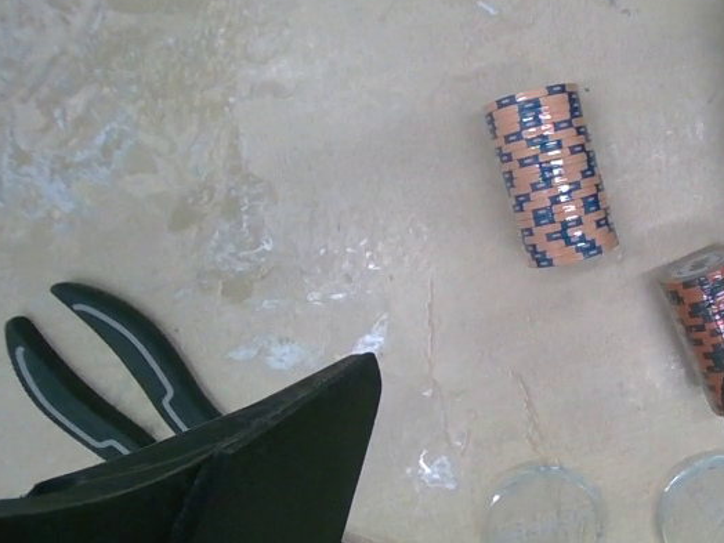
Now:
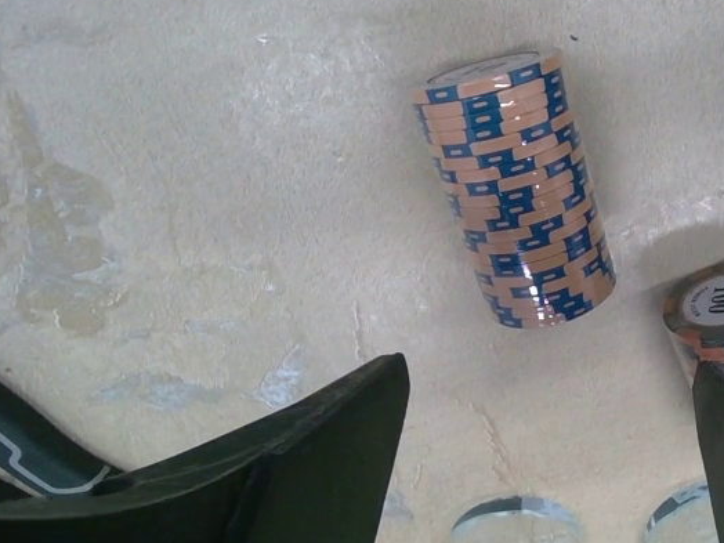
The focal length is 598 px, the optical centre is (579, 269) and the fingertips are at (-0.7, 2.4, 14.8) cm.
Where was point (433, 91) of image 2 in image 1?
[500, 100]
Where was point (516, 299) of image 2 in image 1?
[549, 242]
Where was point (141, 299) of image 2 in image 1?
[280, 273]
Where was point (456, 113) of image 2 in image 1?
[514, 112]
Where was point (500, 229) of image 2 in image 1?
[539, 189]
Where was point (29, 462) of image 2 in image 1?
[176, 403]
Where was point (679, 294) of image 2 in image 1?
[669, 268]
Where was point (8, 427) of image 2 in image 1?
[169, 372]
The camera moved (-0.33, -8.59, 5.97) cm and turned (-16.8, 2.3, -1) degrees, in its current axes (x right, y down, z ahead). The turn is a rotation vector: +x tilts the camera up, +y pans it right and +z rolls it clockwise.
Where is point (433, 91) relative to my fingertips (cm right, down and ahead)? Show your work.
In image 1: (500, 100)
Lens distortion: small
Without the rotation = (500, 100) rotated by (16.8, -2.3, 1) degrees = (467, -117)
Disparity in y = -117 − 91 = -208 px
Pixels from centre = -117 − 269 = -386 px
Depth = (focal length × move down − pixels from centre × move ahead) / disparity = (598 × (-8.59) − (-386) × 5.97) / (-208) = (-5136.82 − (-2304.42)) / (-208) = -2832.4 / (-208) = 13.6 cm
Right of the camera = (x − centre x) × depth / focal length = (433 − 579) × 13.6 / 598 = -3.3 cm
Down from the camera = (y − centre y) × depth / focal length = (91 − 269) × 13.6 / 598 = -4.0 cm
From the fingertips = (right, down, depth) − fingertips = (-3.3, -4.0, 13.6) − (-0.7, 2.4, 14.8) = (-2.6, -6.4, -1.2) cm
Between the fingers? no
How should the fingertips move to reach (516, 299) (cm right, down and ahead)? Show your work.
In image 1: (549, 242)
Lens distortion: small
Without the rotation = (549, 242) rotated by (16.8, -2.3, 1) degrees = (524, 57)
Disparity in y = 57 − 299 = -242 px
Pixels from centre = 57 − 269 = -212 px
Depth = (focal length × move down − pixels from centre × move ahead) / disparity = (598 × (-8.59) − (-212) × 5.97) / (-242) = (-5136.82 − (-1265.64)) / (-242) = -3871.18 / (-242) = 16.0 cm
Right of the camera = (x − centre x) × depth / focal length = (516 − 579) × 16.0 / 598 = -1.7 cm
Down from the camera = (y − centre y) × depth / focal length = (299 − 269) × 16.0 / 598 = 0.8 cm
From the fingertips = (right, down, depth) − fingertips = (-1.7, 0.8, 16.0) − (-0.7, 2.4, 14.8) = (-1.0, -1.6, 1.2) cm
Between the fingers? no
